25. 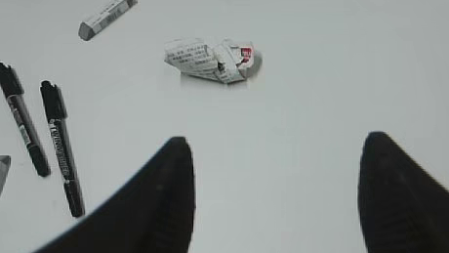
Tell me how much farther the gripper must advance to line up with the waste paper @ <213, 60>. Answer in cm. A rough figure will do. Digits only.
27

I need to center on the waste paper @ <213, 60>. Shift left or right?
left

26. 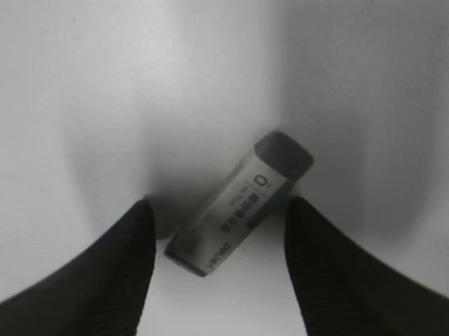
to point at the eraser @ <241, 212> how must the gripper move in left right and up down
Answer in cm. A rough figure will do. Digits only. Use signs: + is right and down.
1, -1

